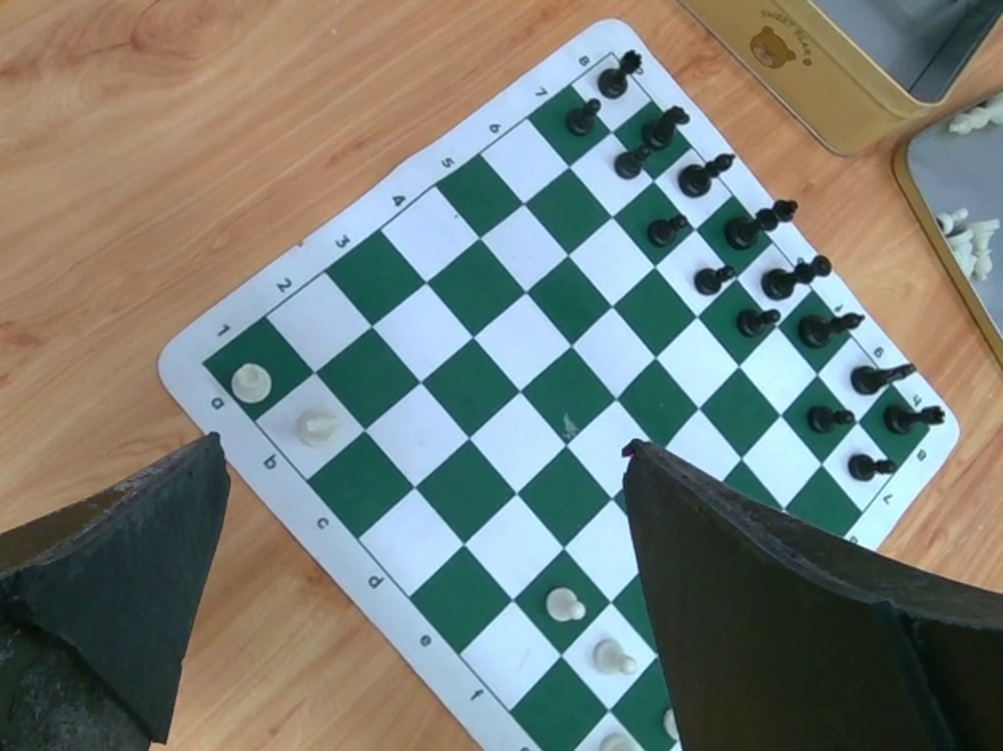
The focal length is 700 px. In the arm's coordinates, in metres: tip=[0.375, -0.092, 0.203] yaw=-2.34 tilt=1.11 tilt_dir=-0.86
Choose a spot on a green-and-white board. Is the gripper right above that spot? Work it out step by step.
Green-and-white board: at (478, 317)
Going straight down, the gripper lands at: (355, 490)
Gap right in the picture ≈ 0.061 m
Gap up in the picture ≈ 0.090 m
Picture right, in the arm's axes = (cos(yaw), sin(yaw)) = (cos(-2.34), sin(-2.34)) = (-0.696, -0.718)
Picture up, in the arm's axes = (-sin(yaw), cos(yaw)) = (0.718, -0.696)
Move = gap right × picture right + gap up × picture up = 0.061 × (-0.696, -0.718) + 0.090 × (0.718, -0.696) = (0.022, -0.106) m
New position = tip + move = (0.375, -0.092) + (0.022, -0.106) = (0.397, -0.198) m
Distance to move = √(0.022² + (-0.106)²) = 0.108 m
Lined up (within 0.02 m)? 0.108 ≥ 0.02, so no
